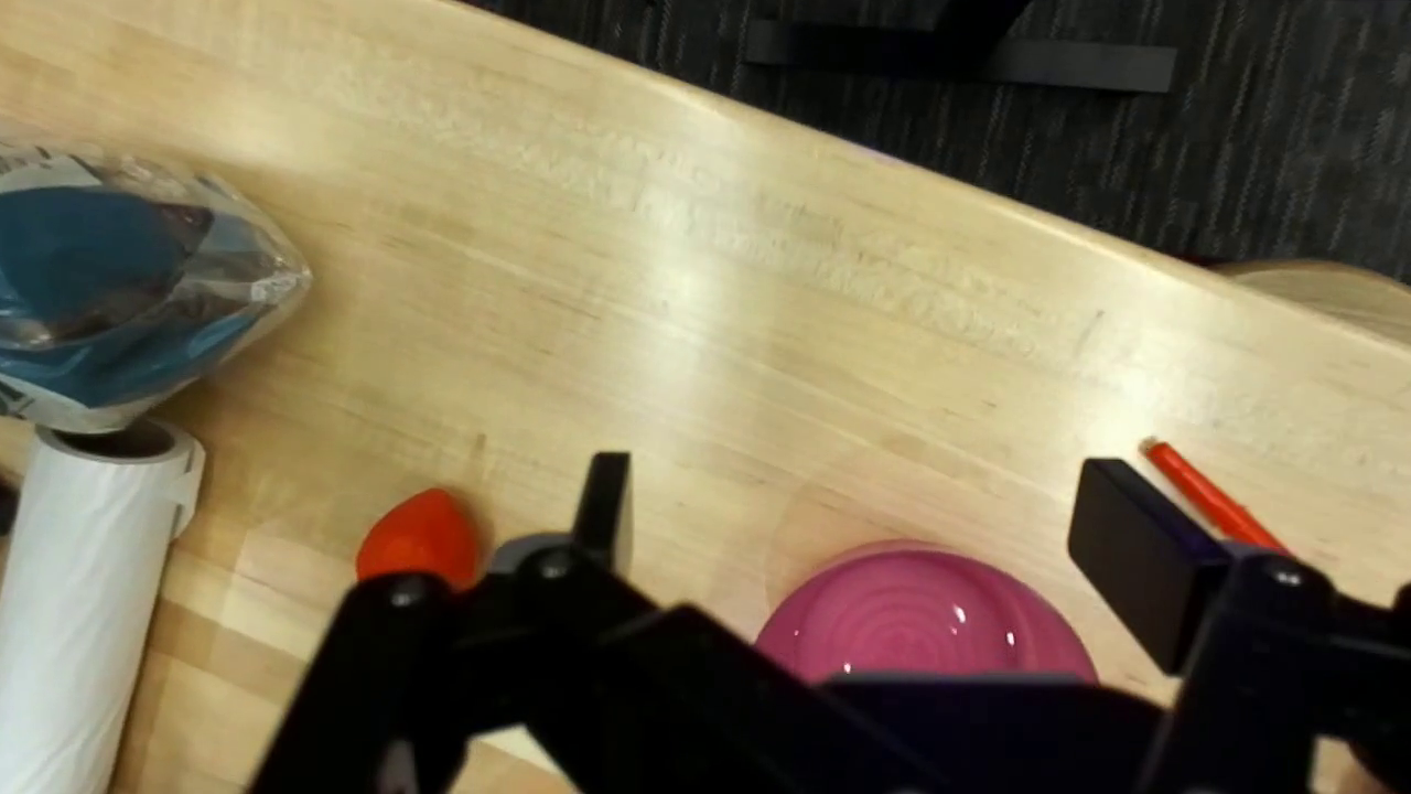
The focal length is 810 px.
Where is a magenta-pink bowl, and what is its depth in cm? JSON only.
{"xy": [926, 618], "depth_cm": 31.6}
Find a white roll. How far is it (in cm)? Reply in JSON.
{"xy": [83, 618], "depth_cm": 33.4}
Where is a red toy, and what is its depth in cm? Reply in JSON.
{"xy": [421, 536], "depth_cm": 32.0}
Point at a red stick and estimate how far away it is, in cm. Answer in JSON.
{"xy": [1213, 497], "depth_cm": 28.5}
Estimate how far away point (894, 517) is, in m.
0.316
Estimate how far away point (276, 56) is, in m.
0.328
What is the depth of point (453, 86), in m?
0.319
